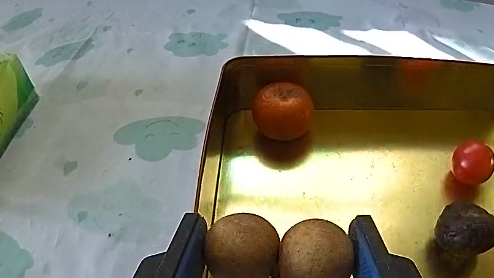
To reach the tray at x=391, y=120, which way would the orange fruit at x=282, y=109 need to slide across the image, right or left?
Right

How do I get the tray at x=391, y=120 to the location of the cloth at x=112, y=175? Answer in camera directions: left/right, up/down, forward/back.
Left by 20.1cm, down by 3.8cm and back by 3.8cm

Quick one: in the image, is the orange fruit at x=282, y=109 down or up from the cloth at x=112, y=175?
Up

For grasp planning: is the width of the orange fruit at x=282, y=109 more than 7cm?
Nope

